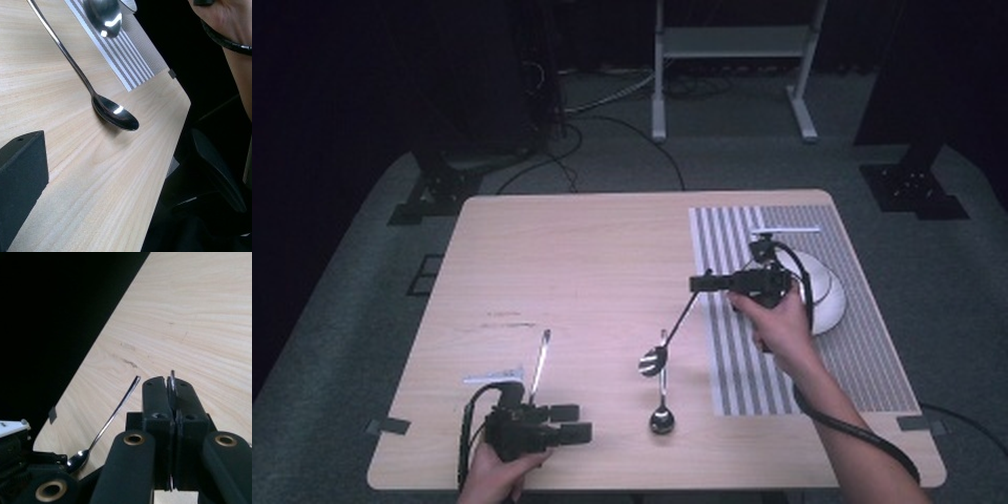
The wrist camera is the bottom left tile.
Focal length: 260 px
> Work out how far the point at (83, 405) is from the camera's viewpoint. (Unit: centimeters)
47.0
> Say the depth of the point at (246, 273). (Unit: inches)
11.8
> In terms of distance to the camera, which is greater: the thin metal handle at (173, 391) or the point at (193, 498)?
point at (193, 498)
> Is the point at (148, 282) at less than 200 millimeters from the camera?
no
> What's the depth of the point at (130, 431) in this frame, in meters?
0.076
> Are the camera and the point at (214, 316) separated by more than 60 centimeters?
no
